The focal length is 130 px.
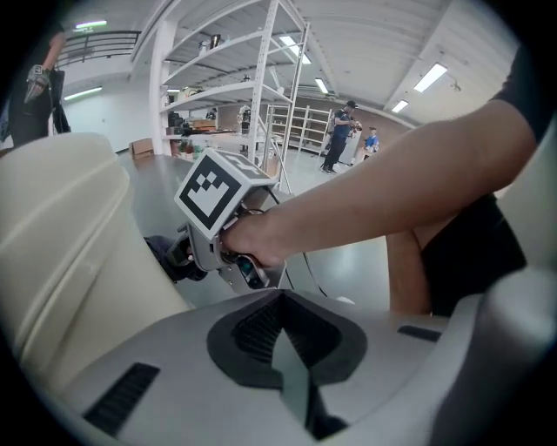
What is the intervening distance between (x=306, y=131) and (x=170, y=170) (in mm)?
5451

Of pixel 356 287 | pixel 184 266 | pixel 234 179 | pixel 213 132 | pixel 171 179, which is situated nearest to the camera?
pixel 234 179

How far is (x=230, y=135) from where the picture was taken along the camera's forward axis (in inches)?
42.03

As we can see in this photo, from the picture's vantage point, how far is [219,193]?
0.111m

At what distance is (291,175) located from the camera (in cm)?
240.1

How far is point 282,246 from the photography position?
0.467ft

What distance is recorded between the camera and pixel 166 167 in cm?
110.8

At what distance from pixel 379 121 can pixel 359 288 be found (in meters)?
6.137

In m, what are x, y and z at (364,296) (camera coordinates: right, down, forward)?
(0.314, 0.268, 0.402)

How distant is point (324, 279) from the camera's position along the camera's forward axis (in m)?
0.444

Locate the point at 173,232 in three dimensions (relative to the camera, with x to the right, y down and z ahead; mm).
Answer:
(-481, 34, 499)

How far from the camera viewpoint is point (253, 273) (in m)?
0.157

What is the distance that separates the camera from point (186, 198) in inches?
4.54

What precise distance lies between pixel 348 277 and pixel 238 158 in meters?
0.531

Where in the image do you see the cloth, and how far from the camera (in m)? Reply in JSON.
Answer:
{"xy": [162, 259], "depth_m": 0.168}

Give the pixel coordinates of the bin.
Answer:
(62, 253)

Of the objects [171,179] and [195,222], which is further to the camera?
[171,179]

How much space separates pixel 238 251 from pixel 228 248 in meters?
0.012

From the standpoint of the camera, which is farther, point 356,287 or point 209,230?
point 356,287
